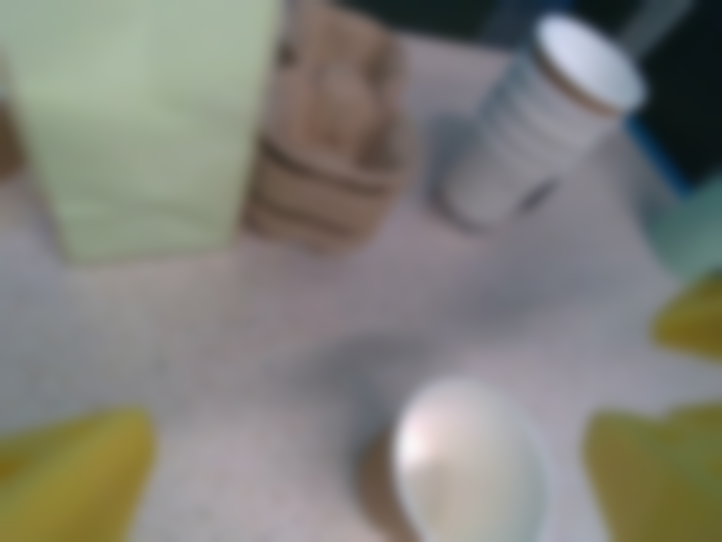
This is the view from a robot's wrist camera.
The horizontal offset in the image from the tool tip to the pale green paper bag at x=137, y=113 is 0.109 meters left.
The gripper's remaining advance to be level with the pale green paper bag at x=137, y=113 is 0.146 meters.
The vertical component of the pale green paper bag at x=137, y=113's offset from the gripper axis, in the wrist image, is 0.046 meters up.
